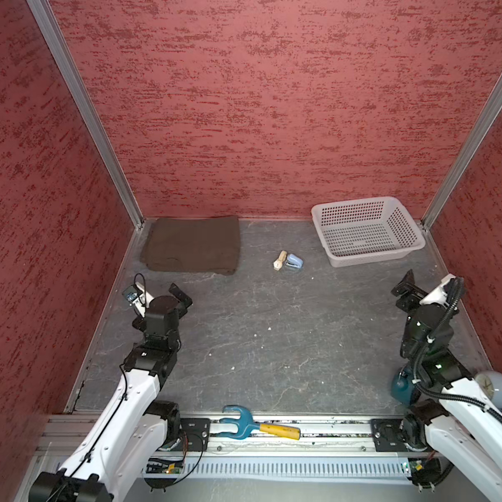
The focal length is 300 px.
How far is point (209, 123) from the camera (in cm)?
94.6
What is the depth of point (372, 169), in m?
1.084
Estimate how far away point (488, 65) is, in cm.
83.0
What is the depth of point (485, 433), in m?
0.493
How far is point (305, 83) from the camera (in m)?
0.852
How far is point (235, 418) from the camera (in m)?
0.786
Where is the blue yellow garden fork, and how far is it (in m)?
(249, 427), 0.748 m
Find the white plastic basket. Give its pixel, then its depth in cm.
(382, 226), 121.4 cm
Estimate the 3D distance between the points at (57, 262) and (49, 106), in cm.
39.9
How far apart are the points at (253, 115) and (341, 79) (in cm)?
27.1
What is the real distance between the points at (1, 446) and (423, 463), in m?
0.941
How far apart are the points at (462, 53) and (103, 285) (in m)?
1.273
